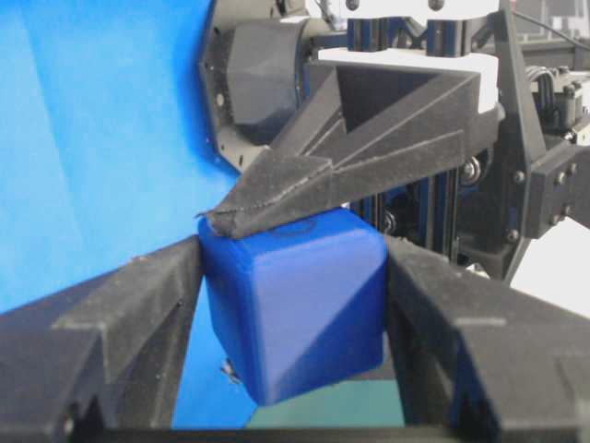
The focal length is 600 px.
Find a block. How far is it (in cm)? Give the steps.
Pixel: (295, 305)
Endpoints: (290, 223), (305, 392)
Size in pixels = √((305 − 290)² + (392 − 223)²) = 170 px
Real size ≈ 3.9 cm
Distance = focal length × real size ÷ size in pixels = 600 × 3.9 ÷ 170 = 13.8 cm
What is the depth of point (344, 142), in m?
0.160
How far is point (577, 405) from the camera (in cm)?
7.8
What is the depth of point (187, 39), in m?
0.531
